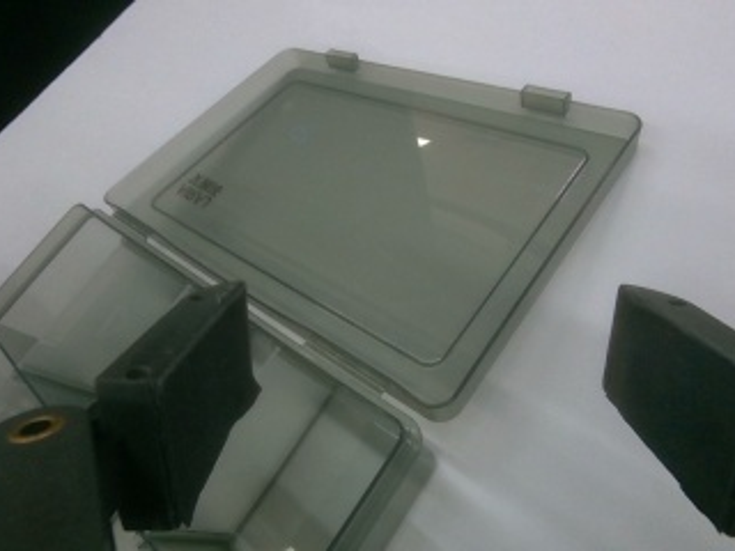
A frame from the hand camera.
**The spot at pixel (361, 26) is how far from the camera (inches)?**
11.5 inches.

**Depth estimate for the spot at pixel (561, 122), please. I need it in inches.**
8.1 inches.

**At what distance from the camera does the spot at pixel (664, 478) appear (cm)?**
13.7 centimeters.

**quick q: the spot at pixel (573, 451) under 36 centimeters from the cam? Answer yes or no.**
Yes.

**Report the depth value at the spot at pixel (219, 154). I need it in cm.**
27.9 centimeters.

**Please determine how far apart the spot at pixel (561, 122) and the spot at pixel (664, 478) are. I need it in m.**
0.140 meters.

